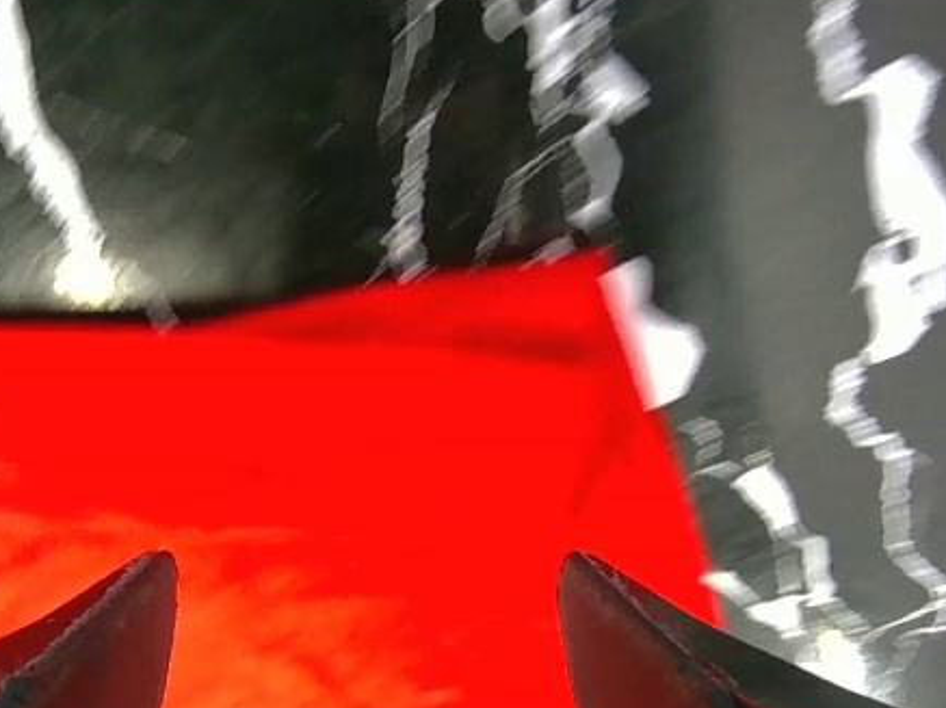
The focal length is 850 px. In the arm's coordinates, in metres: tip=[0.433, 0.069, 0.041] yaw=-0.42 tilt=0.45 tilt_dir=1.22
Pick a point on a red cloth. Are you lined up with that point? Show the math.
Red cloth: at (369, 470)
Spot straight below the gripper: (370, 496)
Error right in the image: about 0.000 m
Error up in the image: about 0.005 m
Image right, in the arm's axes = (cos(yaw), sin(yaw)) = (cos(-0.42), sin(-0.42)) = (0.913, -0.408)
Image up, in the arm's axes = (-sin(yaw), cos(yaw)) = (0.408, 0.913)
Move = error right * image right + error up * image up = 0.000 * (0.913, -0.408) + 0.005 * (0.408, 0.913) = (0.002, 0.005) m
Target = tip + move = (0.433, 0.069) + (0.002, 0.005) = (0.435, 0.074) m
Length of the move = sqrt(0.002^2 + 0.005^2) = 0.005 m
Lined up (within 0.02 m)? 0.005 < 0.02, so yes
